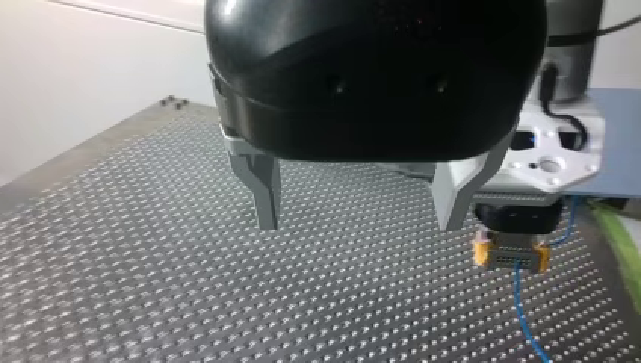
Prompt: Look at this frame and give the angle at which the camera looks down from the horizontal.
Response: 28°

